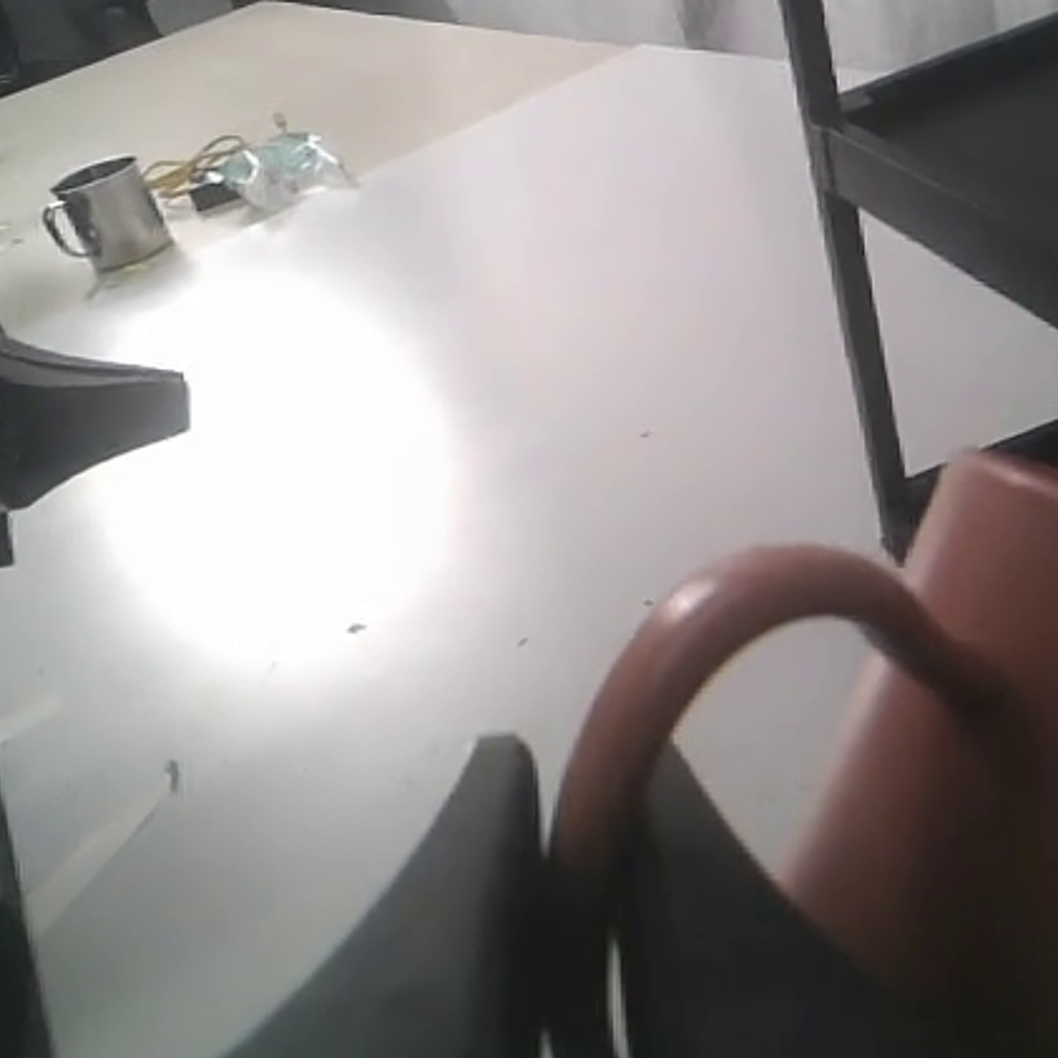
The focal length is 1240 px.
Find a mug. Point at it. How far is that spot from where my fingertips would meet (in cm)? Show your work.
Where the fingertips would meet: pixel (566, 857), depth ≈ 12.0 cm
Mug: pixel (109, 204), depth ≈ 118.8 cm
Forward = object depth - fingertip depth = 118.8 - 12.0 = 106.8 cm
Right of the fingertips ≈ -42.2 cm
Down from the fingertips ≈ -32.4 cm
Total distance = sqrt(forward^2 + right^2 + down^2) = sqrt(106.8^2 + (-42.2)^2 + (-32.4)^2) = 119.3 cm
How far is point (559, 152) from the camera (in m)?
1.145
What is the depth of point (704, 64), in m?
1.250
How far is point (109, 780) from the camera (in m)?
0.531
